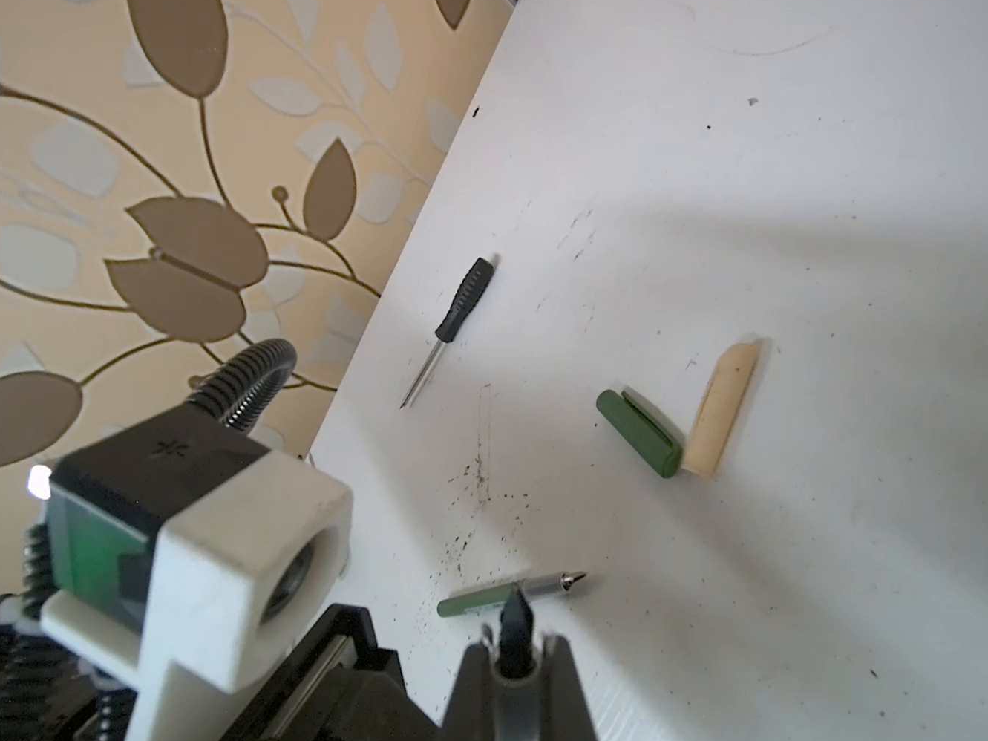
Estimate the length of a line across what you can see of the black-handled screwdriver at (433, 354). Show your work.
True size ≈ 14.5 cm
Edges: (403, 408), (487, 261)
Size in pixels = √((487 - 403)² + (408 - 261)²) = 169 px
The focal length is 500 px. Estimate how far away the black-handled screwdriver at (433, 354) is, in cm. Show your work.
Depth = focal length · true size / size in pixels = 500 · 14.5 / 169 = 42.9 cm
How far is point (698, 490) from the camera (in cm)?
22.5
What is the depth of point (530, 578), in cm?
26.9
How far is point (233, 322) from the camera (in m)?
0.599
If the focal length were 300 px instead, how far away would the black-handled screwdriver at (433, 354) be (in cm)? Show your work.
Depth = focal length · true size / size in pixels = 300 · 14.5 / 169 = 25.7 cm
